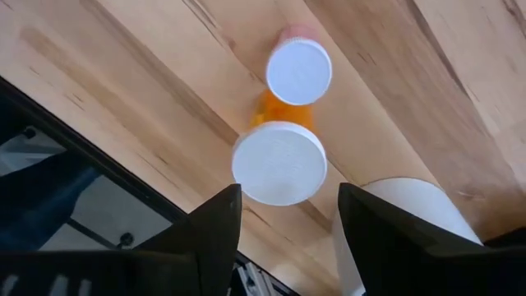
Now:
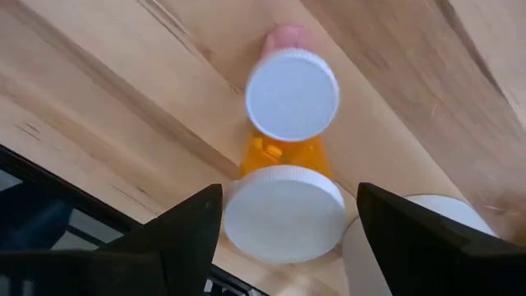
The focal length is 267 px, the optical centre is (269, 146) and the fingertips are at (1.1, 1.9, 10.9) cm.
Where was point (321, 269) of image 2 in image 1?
[313, 245]
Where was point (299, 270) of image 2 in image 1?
[293, 244]
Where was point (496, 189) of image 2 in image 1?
[465, 177]
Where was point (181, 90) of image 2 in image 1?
[208, 74]
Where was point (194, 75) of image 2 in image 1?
[220, 63]
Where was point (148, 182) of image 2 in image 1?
[169, 153]
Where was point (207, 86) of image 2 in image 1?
[229, 72]
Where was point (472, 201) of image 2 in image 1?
[444, 187]
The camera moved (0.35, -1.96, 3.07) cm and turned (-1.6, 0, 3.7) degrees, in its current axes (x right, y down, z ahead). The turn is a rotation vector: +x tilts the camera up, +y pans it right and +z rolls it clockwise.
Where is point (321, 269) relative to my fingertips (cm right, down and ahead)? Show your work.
In image 1: (313, 245)
Lens distortion: small
Corrected for the turn = (313, 245) rotated by (1.6, 0, -3.7) degrees = (319, 234)
Parallax in y = 234 − 269 = -35 px
Pixels from centre = 234 − 146 = 88 px
Depth = (focal length × move down − pixels from centre × move ahead) ÷ parallax = (267 × (-1.96) − 88 × 3.07) ÷ (-35) = (-523.32 − 270.16) ÷ (-35) = -793.48 ÷ (-35) = 22.7 cm
Right of the camera = (x − centre x) × depth ÷ focal length = (321 − 269) × 22.7 ÷ 267 = 4.4 cm
Down from the camera = (y − centre y) × depth ÷ focal length = (269 − 146) × 22.7 ÷ 267 = 10.5 cm
Offset = (right, down, depth) − fingertips = (4.4, 10.5, 22.7) − (1.1, 1.9, 10.9) = (3.3, 8.6, 11.8) cm
Between the fingers? no
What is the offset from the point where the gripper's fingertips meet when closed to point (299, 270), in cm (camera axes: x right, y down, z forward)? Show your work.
In image 1: (293, 244)
Lens distortion: small
Corrected for the turn = (293, 244) rotated by (1.6, 0, -3.7) degrees = (299, 234)
Parallax in y = 234 − 270 = -36 px
Pixels from centre = 234 − 146 = 88 px
Depth = (focal length × move down − pixels from centre × move ahead) ÷ parallax = (267 × (-1.96) − 88 × 3.07) ÷ (-36) = (-523.32 − 270.16) ÷ (-36) = -793.48 ÷ (-36) = 22.0 cm
Right of the camera = (x − centre x) × depth ÷ focal length = (299 − 269) × 22.0 ÷ 267 = 2.5 cm
Down from the camera = (y − centre y) × depth ÷ focal length = (270 − 146) × 22.0 ÷ 267 = 10.2 cm
Offset = (right, down, depth) − fingertips = (2.5, 10.2, 22.0) − (1.1, 1.9, 10.9) = (1.4, 8.3, 11.1) cm
Between the fingers? no
